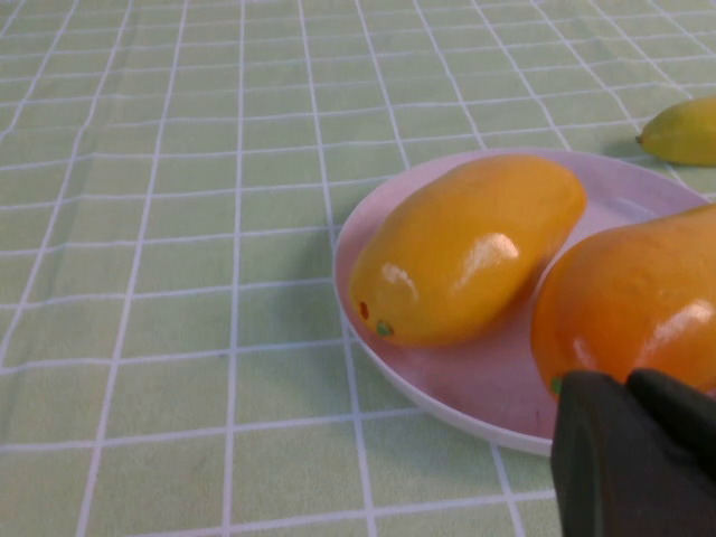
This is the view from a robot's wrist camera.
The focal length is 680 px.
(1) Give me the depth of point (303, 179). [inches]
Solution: 14.9 inches
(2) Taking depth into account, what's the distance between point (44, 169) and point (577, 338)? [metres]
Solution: 0.312 metres
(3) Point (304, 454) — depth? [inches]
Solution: 9.7 inches
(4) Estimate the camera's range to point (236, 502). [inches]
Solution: 9.2 inches
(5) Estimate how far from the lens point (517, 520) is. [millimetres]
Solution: 228 millimetres
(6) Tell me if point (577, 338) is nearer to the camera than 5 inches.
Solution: nope
